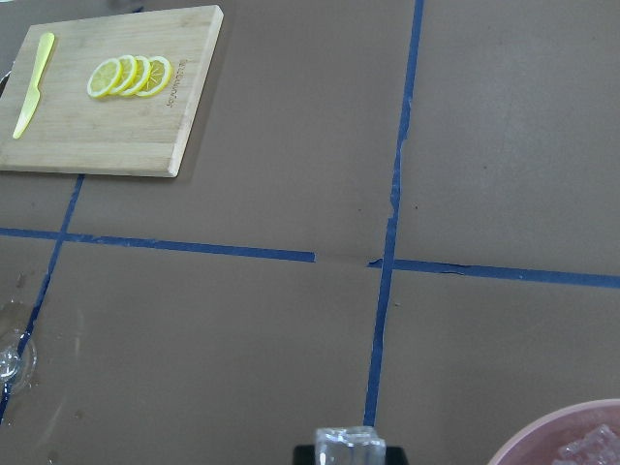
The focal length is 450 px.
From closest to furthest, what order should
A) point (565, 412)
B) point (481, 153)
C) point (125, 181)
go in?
point (565, 412)
point (481, 153)
point (125, 181)

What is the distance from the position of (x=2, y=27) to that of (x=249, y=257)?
640 millimetres

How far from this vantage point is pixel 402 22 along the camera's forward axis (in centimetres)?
50.9

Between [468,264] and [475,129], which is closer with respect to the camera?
[468,264]

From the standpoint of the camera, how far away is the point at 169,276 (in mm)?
484

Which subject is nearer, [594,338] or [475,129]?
[594,338]

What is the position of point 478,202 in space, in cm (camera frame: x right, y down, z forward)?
(15.5, -2.6, 41.5)

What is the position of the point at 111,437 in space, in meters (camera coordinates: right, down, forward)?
(-0.196, 0.203, 0.440)

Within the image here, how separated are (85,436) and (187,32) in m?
0.49

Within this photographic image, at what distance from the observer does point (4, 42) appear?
2.365ft

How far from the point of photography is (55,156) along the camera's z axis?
57.3 cm

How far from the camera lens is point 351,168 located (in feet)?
1.53

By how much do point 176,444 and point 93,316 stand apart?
0.17 metres

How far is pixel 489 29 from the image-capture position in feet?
1.55

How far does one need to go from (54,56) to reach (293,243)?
477 mm

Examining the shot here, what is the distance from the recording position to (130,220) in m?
0.53

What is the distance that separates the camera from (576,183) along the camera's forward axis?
396mm

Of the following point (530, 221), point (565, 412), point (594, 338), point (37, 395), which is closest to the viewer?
point (565, 412)

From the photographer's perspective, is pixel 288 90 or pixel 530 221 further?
pixel 288 90

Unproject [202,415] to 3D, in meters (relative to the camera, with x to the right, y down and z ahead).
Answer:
(-0.102, 0.174, 0.422)

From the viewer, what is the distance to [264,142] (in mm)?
508

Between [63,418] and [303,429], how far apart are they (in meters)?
0.26

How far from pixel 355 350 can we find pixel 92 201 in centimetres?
37.2
